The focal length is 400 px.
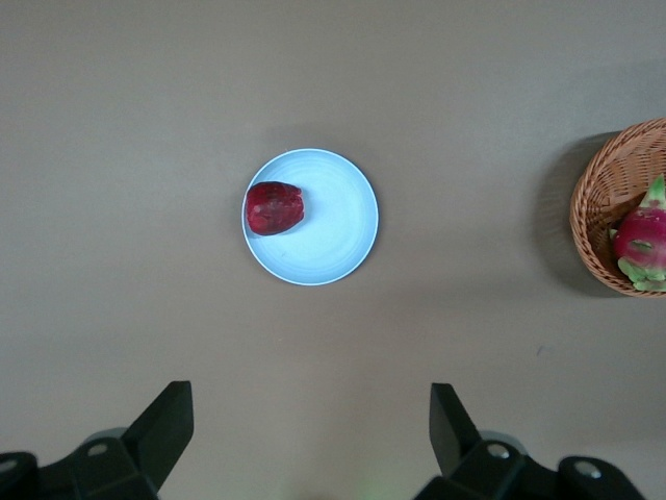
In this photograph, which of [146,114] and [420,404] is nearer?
[146,114]

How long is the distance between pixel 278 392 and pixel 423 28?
23.36 inches

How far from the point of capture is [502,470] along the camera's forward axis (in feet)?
0.32

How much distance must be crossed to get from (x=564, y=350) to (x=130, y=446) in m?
0.68

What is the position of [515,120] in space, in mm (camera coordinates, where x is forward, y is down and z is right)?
(590, -197, 264)

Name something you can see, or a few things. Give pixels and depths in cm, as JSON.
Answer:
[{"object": "blue plate", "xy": [334, 224], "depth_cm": 60.7}, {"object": "apple", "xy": [274, 206], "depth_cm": 54.3}]

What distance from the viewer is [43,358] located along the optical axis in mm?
647

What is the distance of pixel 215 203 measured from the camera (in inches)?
24.03

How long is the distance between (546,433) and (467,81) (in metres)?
0.57

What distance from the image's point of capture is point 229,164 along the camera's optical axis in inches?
23.70

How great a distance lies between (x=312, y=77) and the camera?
0.58 m

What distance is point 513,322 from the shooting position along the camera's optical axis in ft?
2.08

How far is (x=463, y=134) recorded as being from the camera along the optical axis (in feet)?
1.95

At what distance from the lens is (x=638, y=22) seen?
1.872ft

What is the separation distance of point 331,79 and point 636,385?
2.235 ft

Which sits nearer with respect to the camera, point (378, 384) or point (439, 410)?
point (439, 410)

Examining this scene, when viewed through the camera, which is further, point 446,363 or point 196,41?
point 446,363

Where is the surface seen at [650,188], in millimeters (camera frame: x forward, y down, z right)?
(529, -88, 416)
